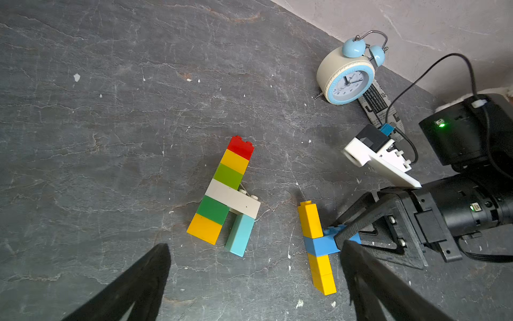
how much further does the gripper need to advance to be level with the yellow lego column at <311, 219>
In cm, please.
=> approximately 11.2 cm
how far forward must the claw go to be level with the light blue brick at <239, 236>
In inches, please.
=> approximately 2.9 in
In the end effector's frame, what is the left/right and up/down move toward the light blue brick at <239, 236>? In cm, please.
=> left: 1.8 cm and down: 7.5 cm
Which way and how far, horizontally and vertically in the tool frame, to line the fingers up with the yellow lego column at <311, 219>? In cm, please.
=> right: 7.3 cm and down: 9.2 cm
